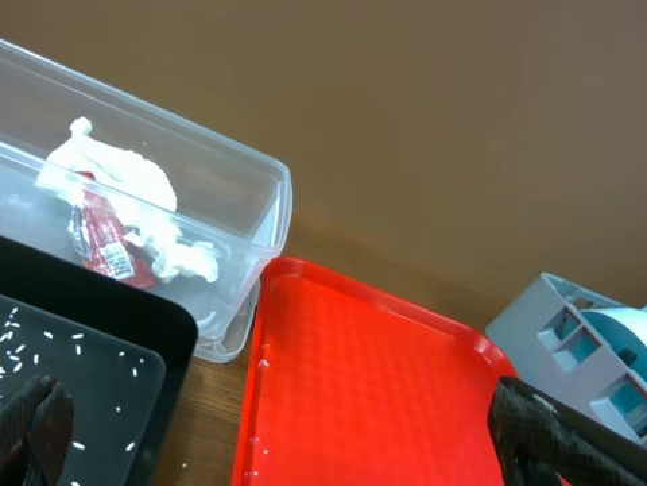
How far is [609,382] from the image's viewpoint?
0.425 meters

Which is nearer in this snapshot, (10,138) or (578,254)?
(10,138)

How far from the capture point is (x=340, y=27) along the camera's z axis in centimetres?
52.0

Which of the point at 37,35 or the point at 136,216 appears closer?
the point at 136,216

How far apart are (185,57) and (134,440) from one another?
446 millimetres

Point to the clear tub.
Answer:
[241,177]

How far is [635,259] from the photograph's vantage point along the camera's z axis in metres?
0.709

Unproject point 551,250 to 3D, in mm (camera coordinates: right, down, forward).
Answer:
(342, 11, 691)

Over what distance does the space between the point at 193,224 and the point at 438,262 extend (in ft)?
1.643

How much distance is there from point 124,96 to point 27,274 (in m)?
0.202

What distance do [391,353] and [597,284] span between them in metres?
0.467

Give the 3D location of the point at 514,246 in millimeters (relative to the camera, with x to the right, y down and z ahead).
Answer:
(284, 5, 685)

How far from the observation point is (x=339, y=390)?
0.359 m

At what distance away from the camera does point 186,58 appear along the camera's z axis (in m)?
0.523

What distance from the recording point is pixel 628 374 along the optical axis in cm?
41.4

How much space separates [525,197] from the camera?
64.5 cm

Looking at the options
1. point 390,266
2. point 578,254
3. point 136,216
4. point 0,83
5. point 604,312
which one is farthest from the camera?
point 578,254

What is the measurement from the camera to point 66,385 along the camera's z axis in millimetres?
246
